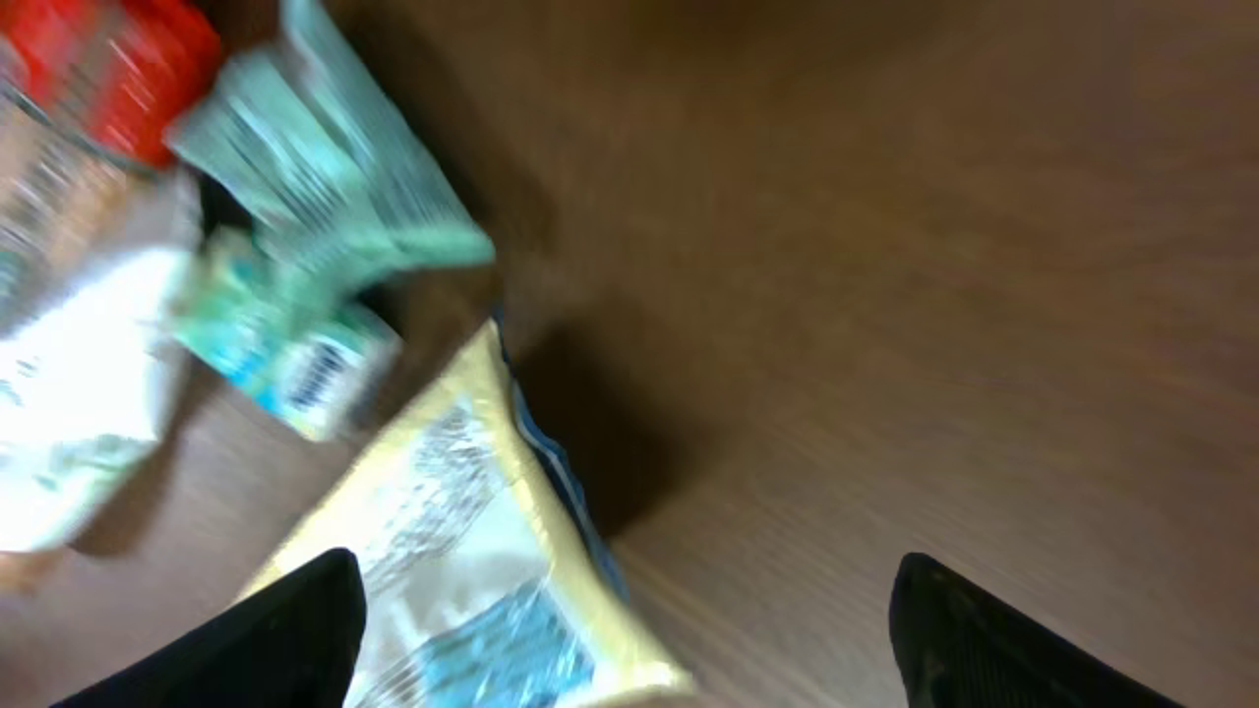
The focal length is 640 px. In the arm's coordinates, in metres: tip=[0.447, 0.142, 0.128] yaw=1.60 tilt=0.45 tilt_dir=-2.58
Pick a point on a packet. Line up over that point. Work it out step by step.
Packet: at (504, 628)
Where the gripper would land: (716, 432)
Error right in the picture ≈ -0.058 m
Error up in the picture ≈ -0.054 m
Picture right, in the arm's axes = (cos(yaw), sin(yaw)) = (cos(1.60), sin(1.60)) = (-0.029, 1.000)
Picture up, in the arm's axes = (-sin(yaw), cos(yaw)) = (-1.000, -0.029)
Move = error right × picture right + error up × picture up = -0.058 × (-0.029, 1.000) + (-0.054) × (-1.000, -0.029) = (0.056, -0.056) m
Target = tip + move = (0.447, 0.142) + (0.056, -0.056) = (0.503, 0.086) m
Distance to move = √(0.056² + (-0.056)²) = 0.079 m
Lined up already (within 0.02 m)? 0.079 ≥ 0.02, so no
